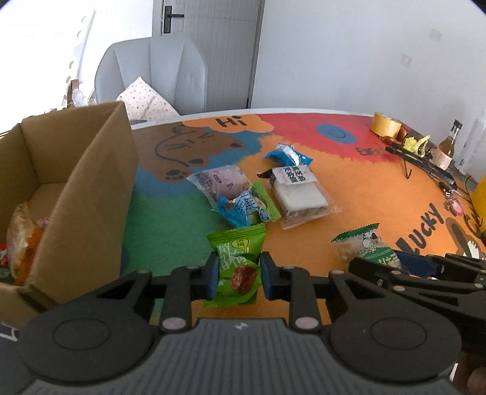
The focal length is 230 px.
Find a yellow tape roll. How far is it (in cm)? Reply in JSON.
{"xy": [383, 125], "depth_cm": 46.3}
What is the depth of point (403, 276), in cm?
11.0
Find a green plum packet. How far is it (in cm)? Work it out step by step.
Location: (238, 247)
Edge pixels: (232, 305), (237, 228)
Span in pixels = sqrt((237 - 232)**2 + (305 - 228)**2) = 77 px
Actual span ~ 5.3 cm
Distance = focal length * actual span / span in pixels = 230 * 5.3 / 77 = 15.8 cm
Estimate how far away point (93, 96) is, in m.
1.263
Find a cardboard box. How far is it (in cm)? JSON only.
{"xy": [71, 162], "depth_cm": 21.5}
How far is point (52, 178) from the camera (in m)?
0.220
